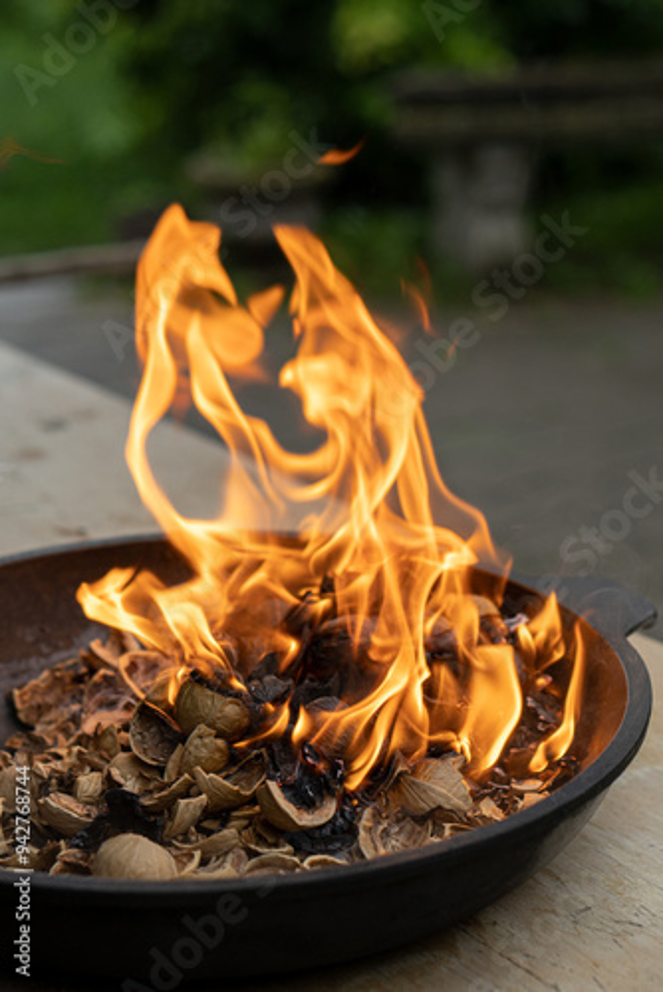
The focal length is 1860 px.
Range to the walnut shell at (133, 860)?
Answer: Somewhere near 0.837 m.
